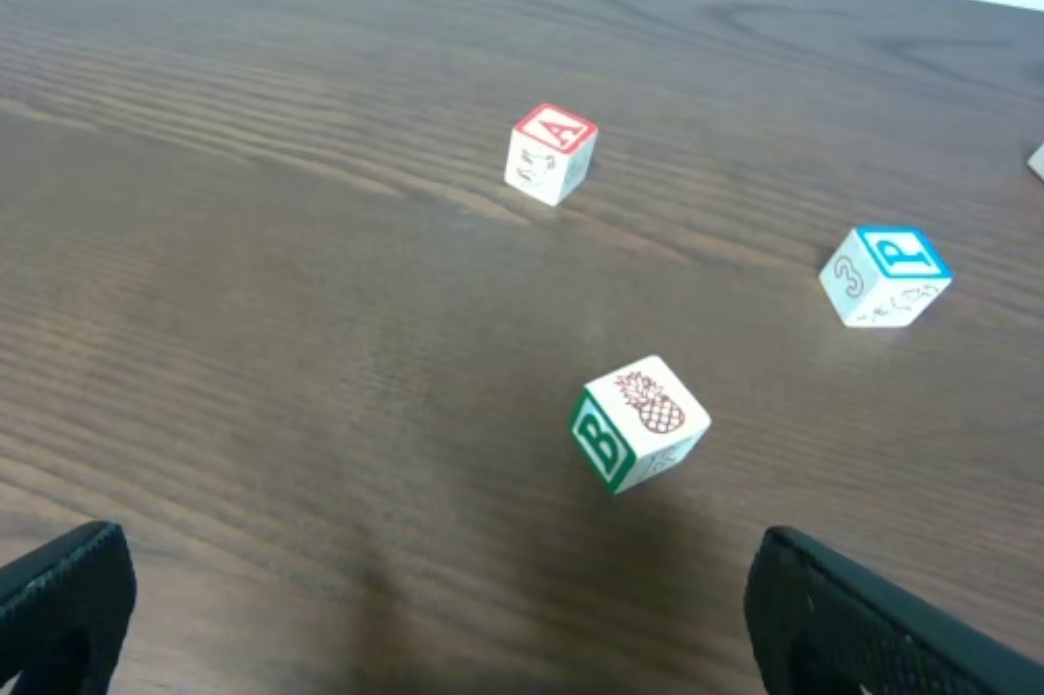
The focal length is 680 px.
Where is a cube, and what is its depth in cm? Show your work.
Location: (640, 424)
Edges: (586, 452), (686, 389)
Apparent span = √((686 - 586)² + (452 - 389)²) = 118 px
Real span ≈ 3.9 cm
Distance from the camera = focal length × real span / apparent span = 680 × 3.9 / 118 = 22.5 cm
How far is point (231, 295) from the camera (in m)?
0.271
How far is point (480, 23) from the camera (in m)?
0.421
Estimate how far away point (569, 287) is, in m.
0.286
